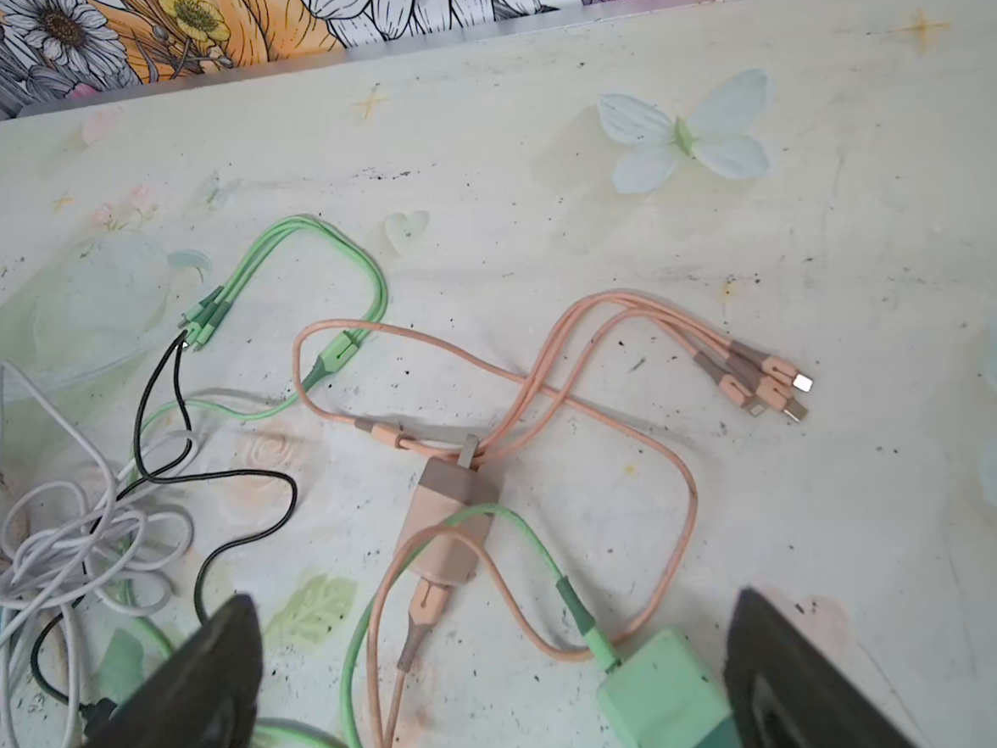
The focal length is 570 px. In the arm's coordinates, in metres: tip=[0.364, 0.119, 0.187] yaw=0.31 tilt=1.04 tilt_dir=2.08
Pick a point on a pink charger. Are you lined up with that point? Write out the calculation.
Pink charger: pixel (448, 502)
Going straight down, the gripper lands at: (620, 645)
Gap right in the image ≈ -0.064 m
Gap up in the image ≈ 0.051 m
Image right, in the arm's axes = (cos(yaw), sin(yaw)) = (cos(0.31), sin(0.31)) = (0.952, 0.305)
Image up, in the arm's axes = (-sin(yaw), cos(yaw)) = (-0.305, 0.952)
Move = gap right × image right + gap up × image up = -0.064 × (0.952, 0.305) + 0.051 × (-0.305, 0.952) = (-0.076, 0.029) m
Target = tip + move = (0.364, 0.119) + (-0.076, 0.029) = (0.288, 0.148) m
Length of the move = √((-0.076)² + 0.029²) = 0.081 m
Lined up (within 0.02 m)? 0.081 ≥ 0.02, so no
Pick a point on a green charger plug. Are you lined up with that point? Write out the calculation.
Green charger plug: pixel (664, 702)
Going straight down, the gripper lands at: (620, 645)
Gap right in the image ≈ 0.015 m
Gap up in the image ≈ -0.018 m
Image right, in the arm's axes = (cos(yaw), sin(yaw)) = (cos(0.31), sin(0.31)) = (0.952, 0.305)
Image up, in the arm's axes = (-sin(yaw), cos(yaw)) = (-0.305, 0.952)
Move = gap right × image right + gap up × image up = 0.015 × (0.952, 0.305) + (-0.018) × (-0.305, 0.952) = (0.020, -0.013) m
Target = tip + move = (0.364, 0.119) + (0.020, -0.013) = (0.384, 0.106) m
Length of the move = √(0.020² + (-0.013)²) = 0.024 m
Lined up (within 0.02 m)? 0.024 ≥ 0.02, so no
